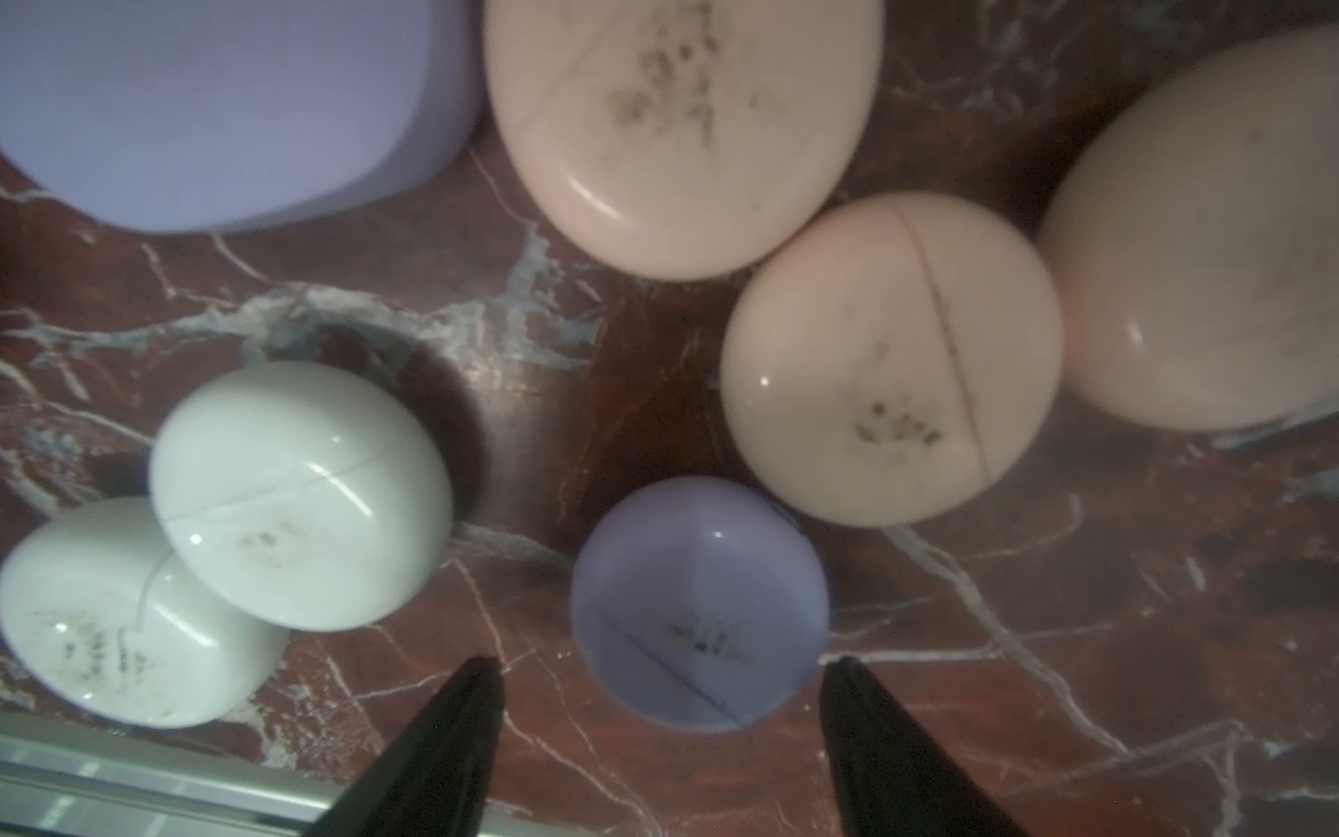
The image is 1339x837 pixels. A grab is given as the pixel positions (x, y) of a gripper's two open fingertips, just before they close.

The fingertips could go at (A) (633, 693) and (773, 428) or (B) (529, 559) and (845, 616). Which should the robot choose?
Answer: B

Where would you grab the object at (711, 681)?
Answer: [[529, 583], [864, 571]]

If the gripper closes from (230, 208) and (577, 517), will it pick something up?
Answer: No

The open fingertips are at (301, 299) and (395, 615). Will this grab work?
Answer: Yes

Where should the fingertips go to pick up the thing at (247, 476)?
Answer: [[181, 322], [468, 603]]

